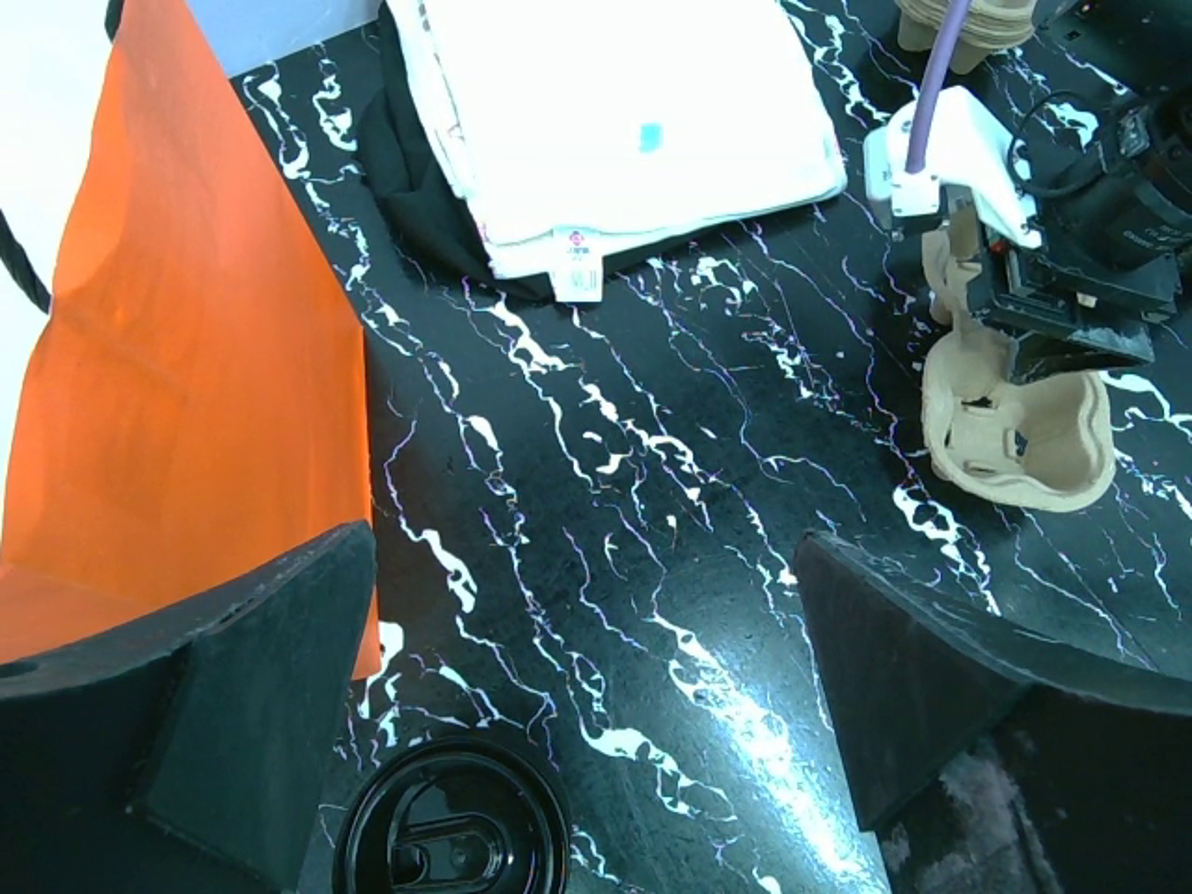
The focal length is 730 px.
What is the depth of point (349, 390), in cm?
39.8
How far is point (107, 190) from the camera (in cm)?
16.9
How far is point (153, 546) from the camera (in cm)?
17.9
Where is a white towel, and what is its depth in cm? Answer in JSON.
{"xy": [643, 121], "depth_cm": 47.8}
